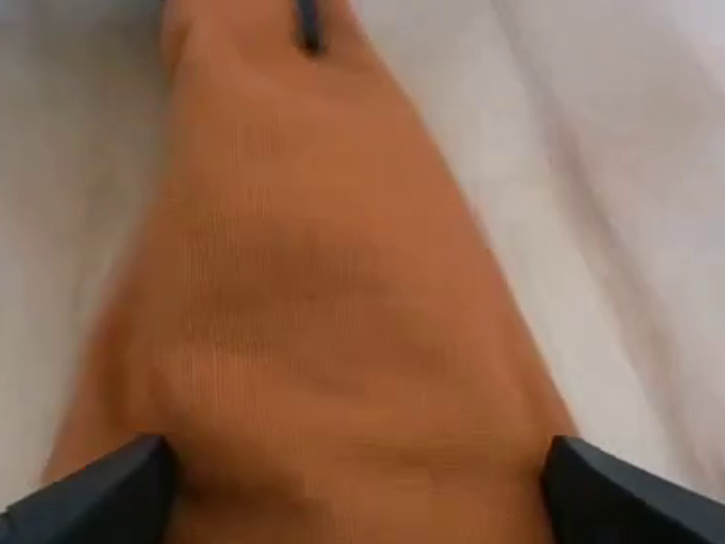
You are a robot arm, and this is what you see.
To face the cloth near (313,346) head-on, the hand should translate 0.9 cm to the left and 1.7 cm up.
